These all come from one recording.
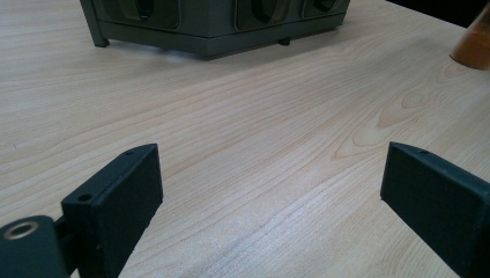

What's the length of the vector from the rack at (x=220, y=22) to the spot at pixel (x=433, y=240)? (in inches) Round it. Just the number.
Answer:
11
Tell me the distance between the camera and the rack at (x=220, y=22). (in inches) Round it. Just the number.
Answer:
11
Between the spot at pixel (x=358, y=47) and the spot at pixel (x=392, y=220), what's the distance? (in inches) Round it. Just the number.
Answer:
12
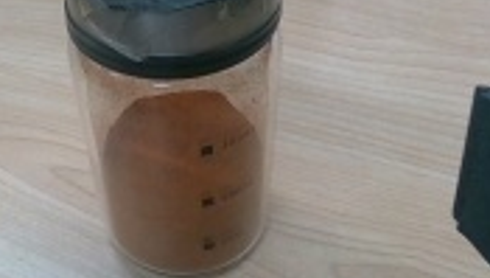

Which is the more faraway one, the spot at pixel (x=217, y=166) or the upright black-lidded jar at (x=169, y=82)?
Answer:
spot at pixel (x=217, y=166)
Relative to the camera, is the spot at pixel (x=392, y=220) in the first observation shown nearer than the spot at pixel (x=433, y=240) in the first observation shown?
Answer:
no
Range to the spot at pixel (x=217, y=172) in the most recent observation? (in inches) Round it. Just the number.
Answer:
7
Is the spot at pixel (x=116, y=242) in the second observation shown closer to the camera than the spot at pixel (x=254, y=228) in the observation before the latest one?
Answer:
no
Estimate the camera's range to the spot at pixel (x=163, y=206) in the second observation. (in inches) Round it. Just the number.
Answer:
8
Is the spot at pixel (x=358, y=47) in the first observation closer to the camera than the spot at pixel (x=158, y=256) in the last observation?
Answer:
no
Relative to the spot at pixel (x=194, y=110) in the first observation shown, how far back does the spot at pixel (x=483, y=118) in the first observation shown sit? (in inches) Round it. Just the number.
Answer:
2
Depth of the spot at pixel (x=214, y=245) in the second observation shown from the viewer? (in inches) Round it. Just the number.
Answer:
8
